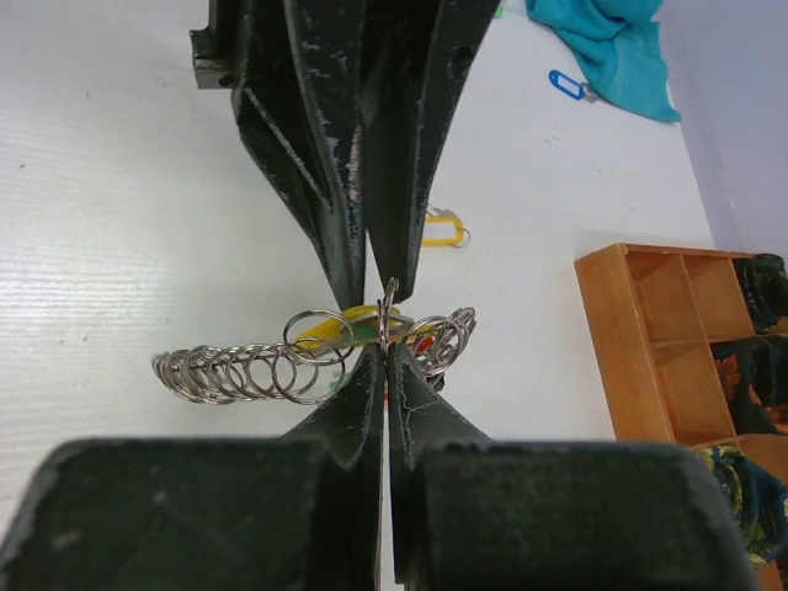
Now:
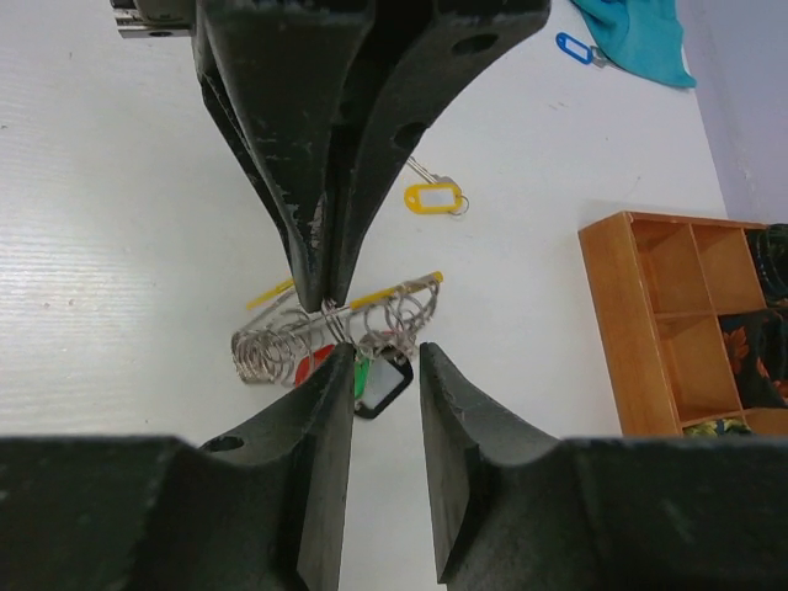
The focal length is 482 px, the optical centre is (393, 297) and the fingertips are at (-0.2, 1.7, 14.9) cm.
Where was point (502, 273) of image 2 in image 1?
[503, 304]
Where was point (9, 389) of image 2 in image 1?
[24, 427]
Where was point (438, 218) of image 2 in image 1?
[440, 250]
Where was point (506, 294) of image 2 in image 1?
[506, 324]
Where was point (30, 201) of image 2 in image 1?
[45, 238]
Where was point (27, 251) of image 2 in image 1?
[43, 288]
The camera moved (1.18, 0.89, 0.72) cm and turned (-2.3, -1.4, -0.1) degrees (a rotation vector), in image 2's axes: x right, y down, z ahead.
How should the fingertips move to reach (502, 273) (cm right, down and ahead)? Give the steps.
Same point in image 1: (503, 304)
Lens distortion: small
Corrected for the turn = (503, 304) rotated by (2.3, 1.4, 0.1) degrees = (515, 285)
Parallax in x = 515 - 502 = 13 px
Pixels from centre = 515 - 393 = 122 px
Depth = (focal length * move right - pixels from centre * move ahead) / parallax = (482 * 1.18 - 122 * 0.72) / 13 = (568.76 - 87.84) / 13 = 480.92 / 13 = 37.0 cm
Right of the camera = (x - centre x) * depth / focal length = (502 - 393) * 37.0 / 482 = 8.4 cm
Down from the camera = (y - centre y) * depth / focal length = (273 - 297) * 37.0 / 482 = -1.8 cm
Offset = (right, down, depth) - fingertips = (8.4, -1.8, 37.0) - (-0.2, 1.7, 14.9) = (8.6, -3.5, 22.1) cm
Between the fingers? no
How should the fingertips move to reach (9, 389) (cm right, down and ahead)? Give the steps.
Same point in image 1: (24, 427)
Lens distortion: small
Corrected for the turn = (24, 427) rotated by (2.3, 1.4, 0.1) degrees = (46, 404)
Parallax in x = 46 - 9 = 37 px
Pixels from centre = 46 - 393 = -347 px
Depth = (focal length * move right - pixels from centre * move ahead) / parallax = (482 * 1.18 - (-347) * 0.72) / 37 = (568.76 - (-249.84)) / 37 = 818.6 / 37 = 22.1 cm
Right of the camera: about -17.9 cm
Down from the camera: about 4.3 cm
Offset = (right, down, depth) - fingertips = (-17.9, 4.3, 22.1) - (-0.2, 1.7, 14.9) = (-17.7, 2.6, 7.2) cm
Between the fingers? no
